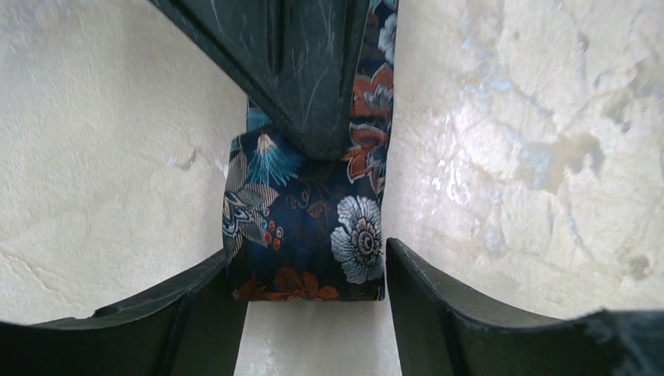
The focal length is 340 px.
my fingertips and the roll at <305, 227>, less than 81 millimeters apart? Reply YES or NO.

YES

